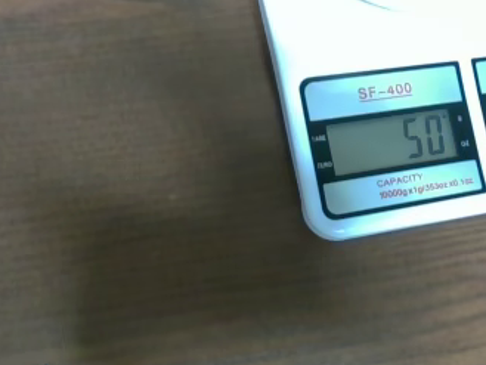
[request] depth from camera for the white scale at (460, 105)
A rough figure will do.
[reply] 8 inches.
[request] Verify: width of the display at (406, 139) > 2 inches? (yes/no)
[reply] No.
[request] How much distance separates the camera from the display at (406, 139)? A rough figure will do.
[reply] 7 inches.
